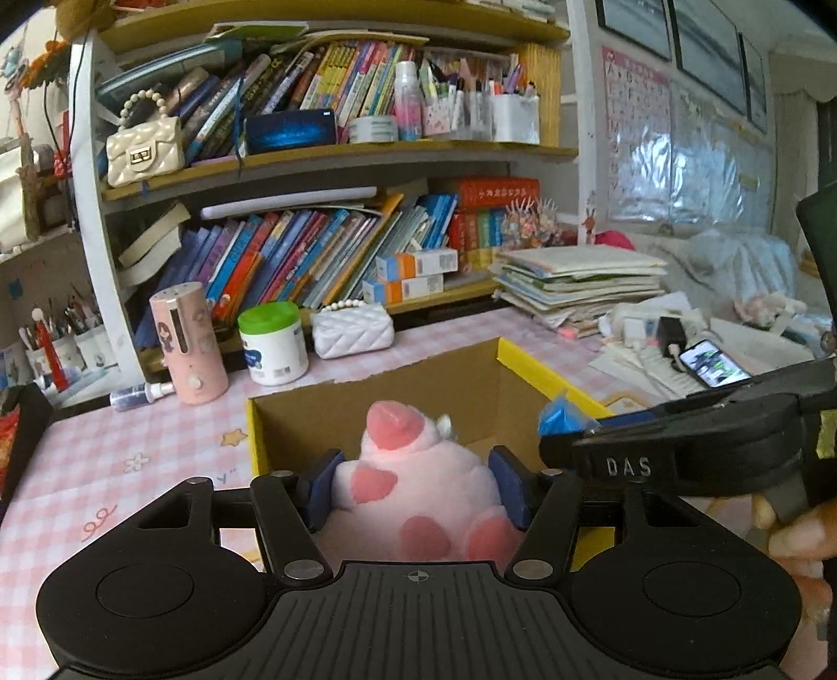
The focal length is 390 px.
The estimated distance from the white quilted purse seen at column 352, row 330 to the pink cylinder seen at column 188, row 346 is 9.8 in.
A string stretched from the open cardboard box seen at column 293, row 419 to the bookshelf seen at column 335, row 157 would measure 18.6 in.
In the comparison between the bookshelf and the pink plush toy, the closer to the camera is the pink plush toy.
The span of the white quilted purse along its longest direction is 4.9 in.
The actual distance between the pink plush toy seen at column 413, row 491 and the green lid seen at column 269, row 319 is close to 18.3 in.
